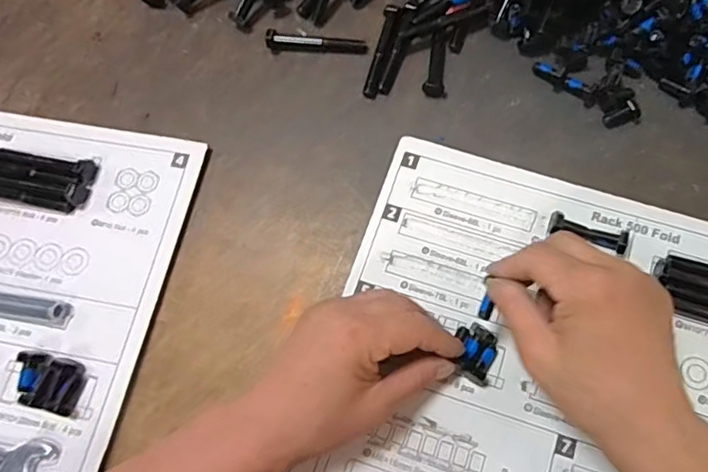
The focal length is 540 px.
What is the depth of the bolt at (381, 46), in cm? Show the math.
Endpoints: (395, 5), (370, 99)
Physical span ≈ 7.9 cm
Span in pixels = √((395 − 370)² + (99 − 5)²) = 97 px
Distance = focal length × physical span ÷ span in pixels = 540 × 7.9 ÷ 97 = 44.0 cm
